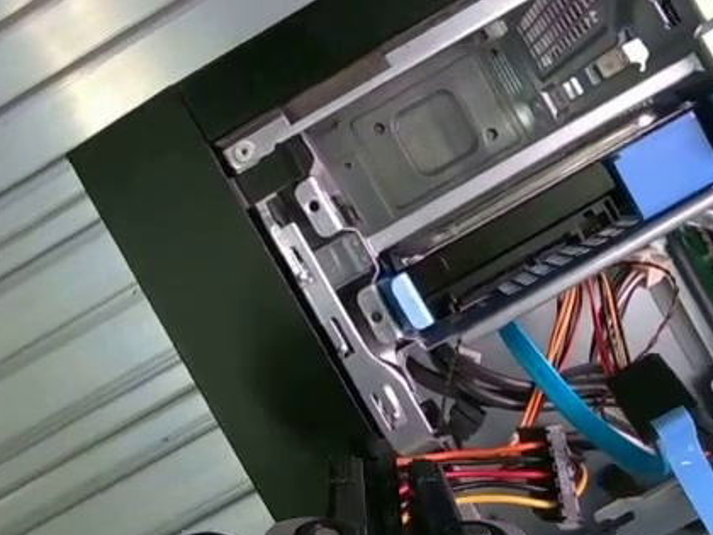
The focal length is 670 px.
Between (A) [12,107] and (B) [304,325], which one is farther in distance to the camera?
(A) [12,107]

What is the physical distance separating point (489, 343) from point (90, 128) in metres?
0.24

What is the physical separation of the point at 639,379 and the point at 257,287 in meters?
0.10

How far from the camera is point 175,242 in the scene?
17.8 centimetres

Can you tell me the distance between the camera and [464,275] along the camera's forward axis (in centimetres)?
19.5

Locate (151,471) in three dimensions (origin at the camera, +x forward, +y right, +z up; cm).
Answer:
(36.2, -10.9, -10.8)

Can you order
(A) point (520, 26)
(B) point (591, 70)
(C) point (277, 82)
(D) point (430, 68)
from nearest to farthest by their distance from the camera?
(C) point (277, 82), (B) point (591, 70), (A) point (520, 26), (D) point (430, 68)

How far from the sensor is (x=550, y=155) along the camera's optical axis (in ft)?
0.63

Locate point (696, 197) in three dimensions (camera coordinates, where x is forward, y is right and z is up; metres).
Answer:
(0.196, 0.100, 0.020)

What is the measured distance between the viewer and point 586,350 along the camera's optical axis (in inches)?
12.47

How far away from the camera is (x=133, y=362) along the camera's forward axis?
35.9 centimetres

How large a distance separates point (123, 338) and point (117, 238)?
0.642 ft

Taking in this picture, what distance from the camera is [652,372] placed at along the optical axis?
0.494 ft

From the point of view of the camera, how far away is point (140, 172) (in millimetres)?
176

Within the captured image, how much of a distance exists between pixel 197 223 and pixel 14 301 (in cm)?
23.3

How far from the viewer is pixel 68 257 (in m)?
0.36

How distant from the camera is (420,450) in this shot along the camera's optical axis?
7.26 inches

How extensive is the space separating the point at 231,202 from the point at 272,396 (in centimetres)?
5.2

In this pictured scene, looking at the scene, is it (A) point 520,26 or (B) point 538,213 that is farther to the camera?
(A) point 520,26

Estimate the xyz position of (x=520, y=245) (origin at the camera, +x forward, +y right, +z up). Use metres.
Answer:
(0.194, 0.047, 0.007)

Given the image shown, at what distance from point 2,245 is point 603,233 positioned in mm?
308

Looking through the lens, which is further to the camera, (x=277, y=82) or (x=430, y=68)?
(x=430, y=68)

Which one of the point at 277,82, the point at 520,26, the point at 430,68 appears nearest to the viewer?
the point at 277,82
